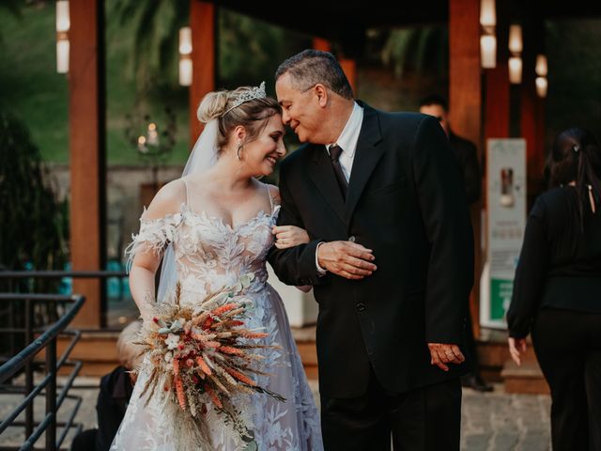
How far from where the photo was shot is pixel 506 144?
901 centimetres

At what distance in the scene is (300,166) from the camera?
411 cm

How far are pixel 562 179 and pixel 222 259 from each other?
1698mm

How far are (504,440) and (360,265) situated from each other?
3.43 m

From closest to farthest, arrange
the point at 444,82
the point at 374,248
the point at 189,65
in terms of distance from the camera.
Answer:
the point at 374,248
the point at 189,65
the point at 444,82

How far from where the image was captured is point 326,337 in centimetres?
403

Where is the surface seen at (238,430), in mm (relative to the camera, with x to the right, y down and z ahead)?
(-244, 803, 4195)

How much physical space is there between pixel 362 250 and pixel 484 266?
6743 millimetres

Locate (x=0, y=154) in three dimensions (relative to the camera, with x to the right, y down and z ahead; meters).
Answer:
(-2.94, -0.70, 10.52)

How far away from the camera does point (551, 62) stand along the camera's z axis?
22.0m

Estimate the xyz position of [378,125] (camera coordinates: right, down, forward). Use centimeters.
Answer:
(29, -37, 394)

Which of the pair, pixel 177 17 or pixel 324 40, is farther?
pixel 177 17

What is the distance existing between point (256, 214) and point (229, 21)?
20.6 m

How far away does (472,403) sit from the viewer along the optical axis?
7824 millimetres

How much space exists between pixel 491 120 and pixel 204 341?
33.8ft

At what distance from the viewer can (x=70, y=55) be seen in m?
9.46

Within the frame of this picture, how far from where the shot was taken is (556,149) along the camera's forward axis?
5.07 metres

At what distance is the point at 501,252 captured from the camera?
930 centimetres

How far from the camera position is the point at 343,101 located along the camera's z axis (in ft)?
13.0

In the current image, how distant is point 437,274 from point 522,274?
4.54 ft

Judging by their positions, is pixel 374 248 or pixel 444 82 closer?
pixel 374 248

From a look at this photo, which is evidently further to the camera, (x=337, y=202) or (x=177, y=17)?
(x=177, y=17)

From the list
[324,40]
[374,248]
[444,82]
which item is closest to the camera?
[374,248]
